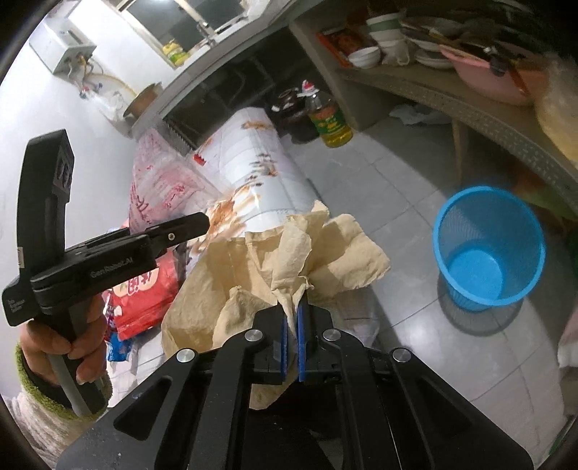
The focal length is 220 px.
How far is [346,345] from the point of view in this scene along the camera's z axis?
7.2 cm

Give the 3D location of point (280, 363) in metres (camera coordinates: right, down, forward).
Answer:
(-0.005, 0.044, 0.069)

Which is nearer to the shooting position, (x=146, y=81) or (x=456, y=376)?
(x=456, y=376)

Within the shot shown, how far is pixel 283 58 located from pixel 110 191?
3.984ft

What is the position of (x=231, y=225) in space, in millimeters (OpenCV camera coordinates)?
(-78, -15, 263)

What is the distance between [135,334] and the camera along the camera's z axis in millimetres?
232

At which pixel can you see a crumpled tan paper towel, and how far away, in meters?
[289,260], 0.117 meters

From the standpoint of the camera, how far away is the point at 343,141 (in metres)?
1.021

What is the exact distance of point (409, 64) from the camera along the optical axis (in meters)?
0.476

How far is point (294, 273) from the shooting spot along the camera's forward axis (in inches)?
4.60

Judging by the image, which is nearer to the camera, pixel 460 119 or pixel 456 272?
pixel 460 119

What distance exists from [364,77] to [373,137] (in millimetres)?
361

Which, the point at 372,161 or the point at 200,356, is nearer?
the point at 200,356

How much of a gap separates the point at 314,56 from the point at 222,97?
69.6cm

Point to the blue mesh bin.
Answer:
(488,249)

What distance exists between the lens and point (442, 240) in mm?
440

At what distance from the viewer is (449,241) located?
1.511 feet

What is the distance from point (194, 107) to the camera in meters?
1.199

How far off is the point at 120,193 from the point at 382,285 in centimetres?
102.8
